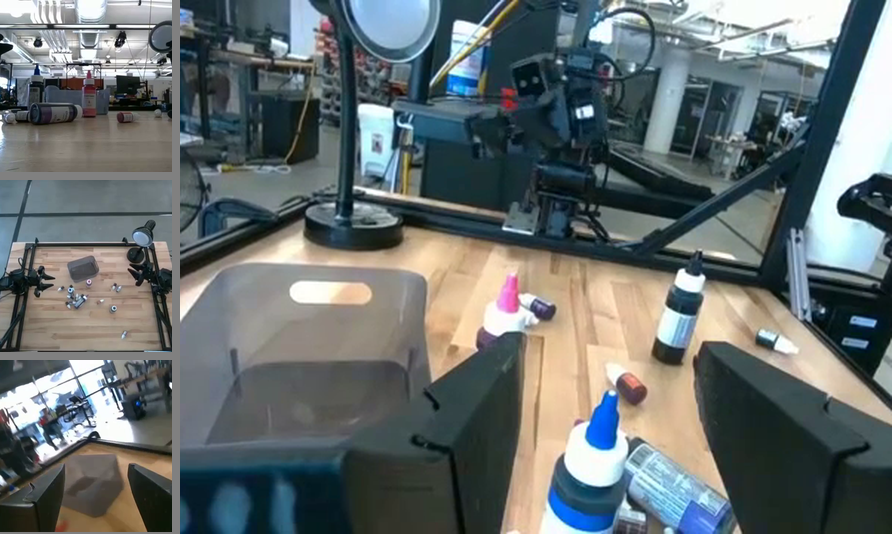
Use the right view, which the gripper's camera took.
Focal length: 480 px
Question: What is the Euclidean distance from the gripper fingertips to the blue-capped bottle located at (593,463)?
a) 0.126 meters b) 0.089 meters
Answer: a)

